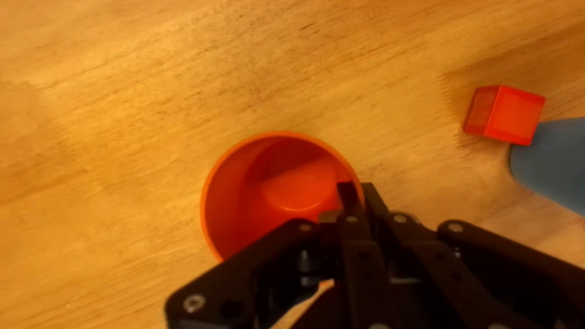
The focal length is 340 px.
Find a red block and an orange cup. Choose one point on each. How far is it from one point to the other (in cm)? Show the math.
Red block: at (506, 108), depth: about 23.9 cm
Orange cup: at (275, 177), depth: about 23.4 cm
Difference across the image: about 17.2 cm
Depth difference = 23.9 - 23.4 = 0.5 cm
Total distance = sqrt(difference across the image^2 + depth difference^2) = sqrt(17.2^2 + 0.5^2) = 17.2 cm
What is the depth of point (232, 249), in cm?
17.5
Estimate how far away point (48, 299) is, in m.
0.28
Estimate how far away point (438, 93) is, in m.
0.26
